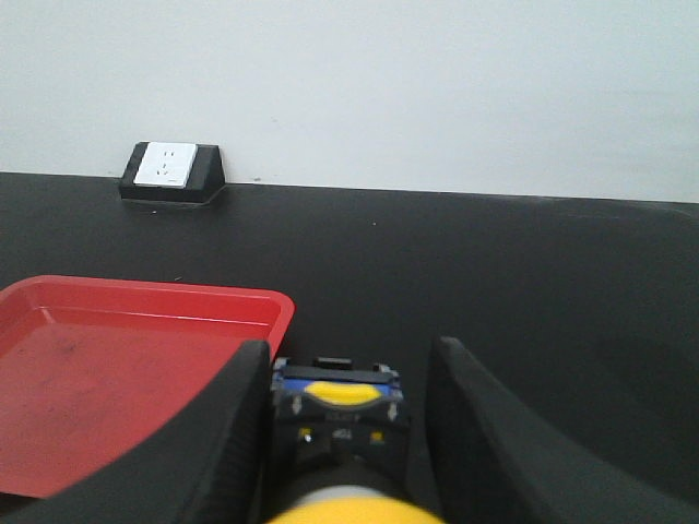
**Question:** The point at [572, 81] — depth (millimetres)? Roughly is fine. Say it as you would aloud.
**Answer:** Seven hundred sixty-one millimetres

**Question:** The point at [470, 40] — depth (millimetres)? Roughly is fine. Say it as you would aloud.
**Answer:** Seven hundred fifty-seven millimetres

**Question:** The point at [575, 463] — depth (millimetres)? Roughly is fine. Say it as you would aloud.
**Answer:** Seventy-five millimetres

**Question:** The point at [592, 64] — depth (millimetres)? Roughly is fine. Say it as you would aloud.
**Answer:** Seven hundred forty-six millimetres

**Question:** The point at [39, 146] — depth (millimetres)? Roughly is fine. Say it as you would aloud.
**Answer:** Nine hundred seventy-four millimetres

